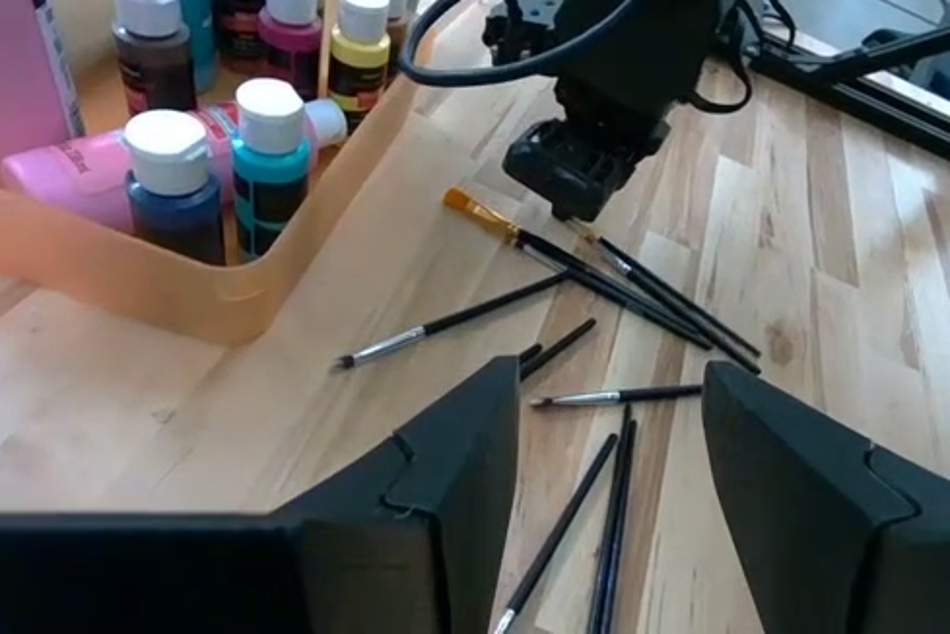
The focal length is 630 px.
Q1. As seen in the frame, should the paintbrush at column 525, row 242 be carried up or down to reach the pink bottle at column 2, row 80?
A1. up

Q2. Taking the pink bottle at column 2, row 80 as reference, does the paintbrush at column 525, row 242 lie to the right or left of it in the picture?
A2. right

Q3. Does pushing the gripper 8 centimetres ahead make its fingertips undershoot the pink bottle at column 2, row 80? (Y/N)
A3. Y

